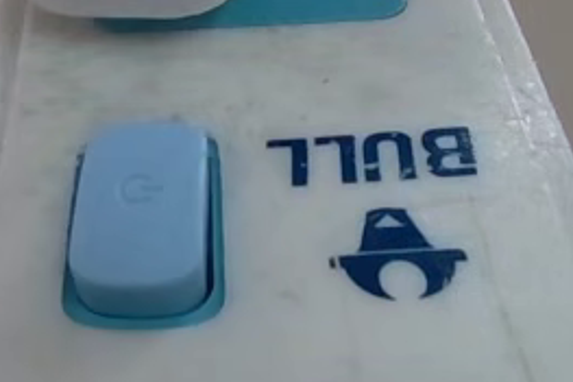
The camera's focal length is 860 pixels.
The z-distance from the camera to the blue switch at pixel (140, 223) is 2.6 inches.
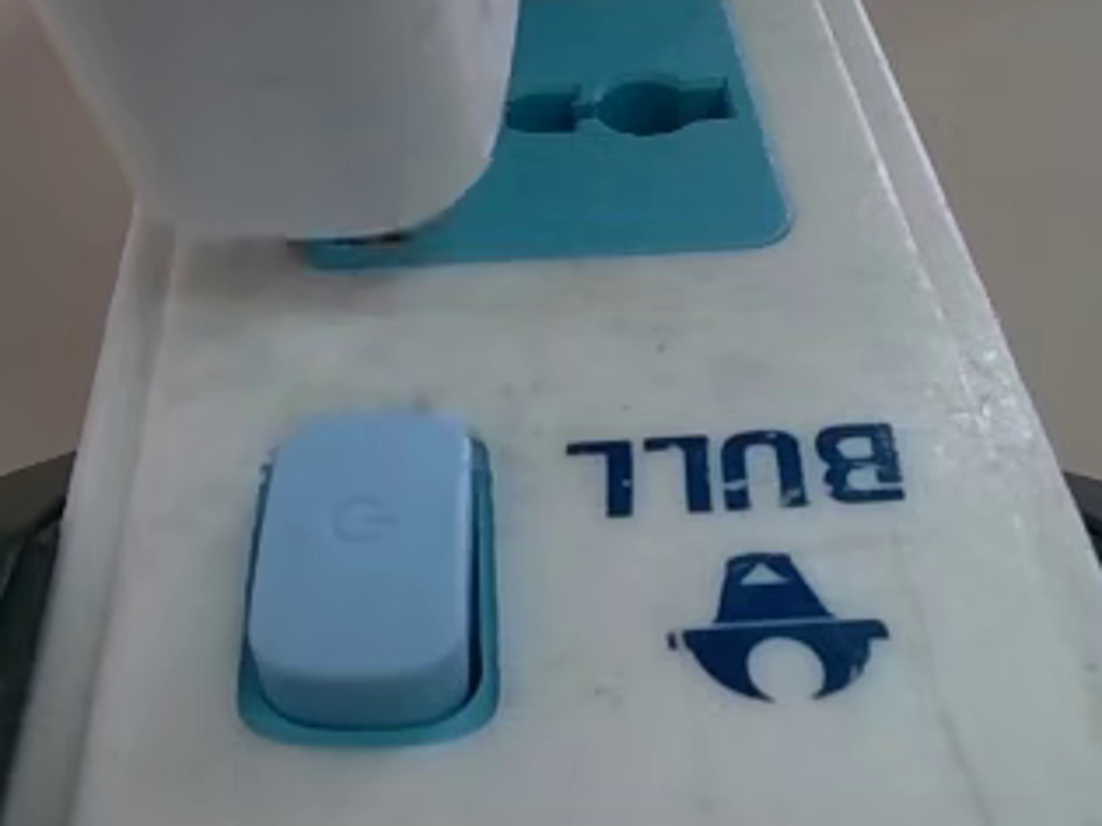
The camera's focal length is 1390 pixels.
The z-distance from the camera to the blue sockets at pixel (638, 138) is 3.6 inches.
